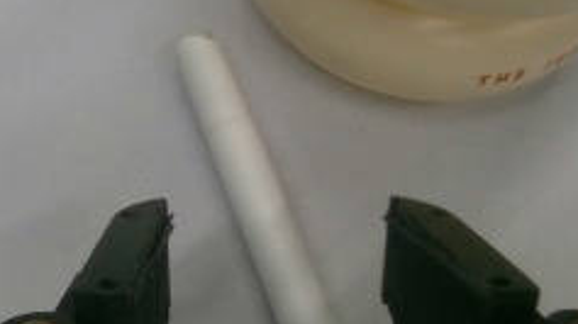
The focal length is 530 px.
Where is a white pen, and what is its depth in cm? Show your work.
Position in the image: (274, 257)
Edges: (262, 282), (310, 263)
Apparent size = sqrt((310 - 262)**2 + (282 - 263)**2) = 52 px
True size ~ 1.2 cm
Distance from the camera = focal length * true size / apparent size = 530 * 1.2 / 52 = 12.2 cm
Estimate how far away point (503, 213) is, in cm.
13.6
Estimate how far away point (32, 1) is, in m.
0.153
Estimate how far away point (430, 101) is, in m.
0.146
